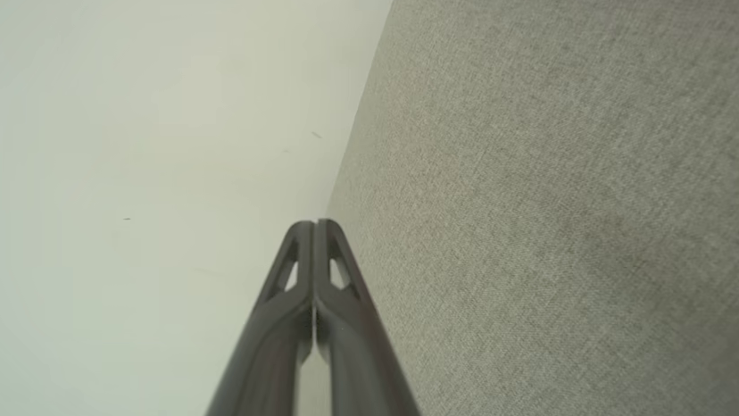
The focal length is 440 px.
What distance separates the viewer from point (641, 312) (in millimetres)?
151

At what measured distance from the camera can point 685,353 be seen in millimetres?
138

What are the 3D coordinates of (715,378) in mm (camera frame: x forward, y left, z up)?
(129, -99, -49)

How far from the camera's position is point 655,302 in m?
0.15

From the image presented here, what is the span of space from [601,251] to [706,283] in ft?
0.12

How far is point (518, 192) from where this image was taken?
0.21 m

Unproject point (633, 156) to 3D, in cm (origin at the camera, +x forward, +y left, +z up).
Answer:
(16.4, -9.3, 1.8)

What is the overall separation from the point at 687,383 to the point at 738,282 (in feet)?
0.11

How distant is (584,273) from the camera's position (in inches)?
6.84

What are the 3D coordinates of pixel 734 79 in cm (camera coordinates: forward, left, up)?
(13.8, -10.9, 3.8)

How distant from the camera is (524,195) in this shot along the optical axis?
0.20m

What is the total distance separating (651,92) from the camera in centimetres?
16.0

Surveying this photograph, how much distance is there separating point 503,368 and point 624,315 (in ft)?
0.21

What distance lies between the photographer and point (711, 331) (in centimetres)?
13.2

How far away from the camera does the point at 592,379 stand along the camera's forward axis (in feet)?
0.53
